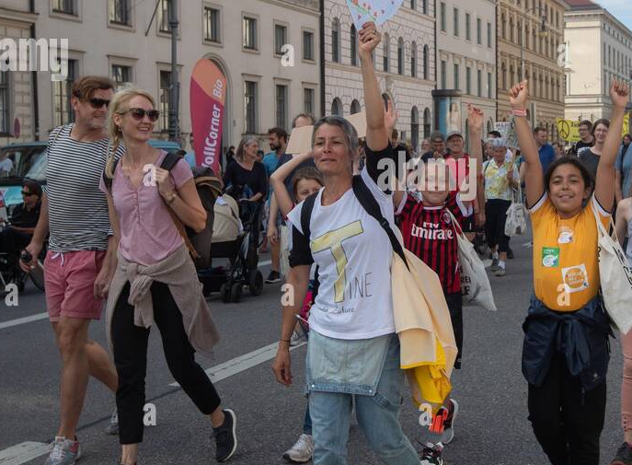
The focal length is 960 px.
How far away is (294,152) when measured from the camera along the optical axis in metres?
7.23

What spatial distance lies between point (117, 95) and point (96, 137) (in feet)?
1.76

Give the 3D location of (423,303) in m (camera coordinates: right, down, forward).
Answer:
(0.43, 0.28, 3.82)

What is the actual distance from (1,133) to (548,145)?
17922 millimetres

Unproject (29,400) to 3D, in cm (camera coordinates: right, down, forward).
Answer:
(-188, 111, 667)

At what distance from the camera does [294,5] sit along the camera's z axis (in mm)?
42910

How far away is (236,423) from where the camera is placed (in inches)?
233

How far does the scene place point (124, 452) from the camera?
15.8 ft

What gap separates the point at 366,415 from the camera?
151 inches

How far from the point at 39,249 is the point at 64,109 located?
80.1 ft

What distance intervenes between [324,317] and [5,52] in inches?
995

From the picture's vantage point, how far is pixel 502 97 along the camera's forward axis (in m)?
73.8

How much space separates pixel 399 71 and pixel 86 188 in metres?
51.1

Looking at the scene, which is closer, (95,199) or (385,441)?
(385,441)

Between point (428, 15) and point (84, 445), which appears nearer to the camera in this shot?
point (84, 445)

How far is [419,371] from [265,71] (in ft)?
123

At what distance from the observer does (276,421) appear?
5934 millimetres

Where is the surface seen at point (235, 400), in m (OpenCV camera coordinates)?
(-0.53, 1.10, 6.49)

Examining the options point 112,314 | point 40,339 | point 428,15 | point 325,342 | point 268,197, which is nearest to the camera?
point 325,342

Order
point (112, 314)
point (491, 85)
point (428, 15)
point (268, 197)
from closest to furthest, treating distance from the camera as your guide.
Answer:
point (112, 314) < point (268, 197) < point (428, 15) < point (491, 85)

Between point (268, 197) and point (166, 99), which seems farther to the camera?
point (166, 99)

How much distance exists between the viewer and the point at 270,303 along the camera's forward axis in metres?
10.9

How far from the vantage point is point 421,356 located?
12.3ft
